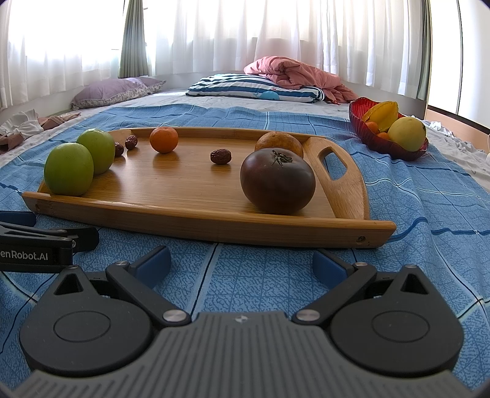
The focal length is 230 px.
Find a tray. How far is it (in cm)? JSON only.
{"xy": [177, 194], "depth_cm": 21.9}
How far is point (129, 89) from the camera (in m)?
1.221
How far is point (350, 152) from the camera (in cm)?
35.0
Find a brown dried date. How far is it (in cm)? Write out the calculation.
Location: (220, 156)
Endpoints: (210, 156), (231, 156)
Size in the image = 231 - 210 = 21 px
True size ≈ 2.6 cm
Distance from the camera = focal length * true size / size in the image = 230 * 2.6 / 21 = 28.5 cm
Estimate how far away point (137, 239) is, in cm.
16.7
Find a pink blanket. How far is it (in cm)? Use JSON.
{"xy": [286, 72], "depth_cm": 100.5}
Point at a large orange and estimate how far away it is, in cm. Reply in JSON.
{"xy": [164, 138], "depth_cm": 29.8}
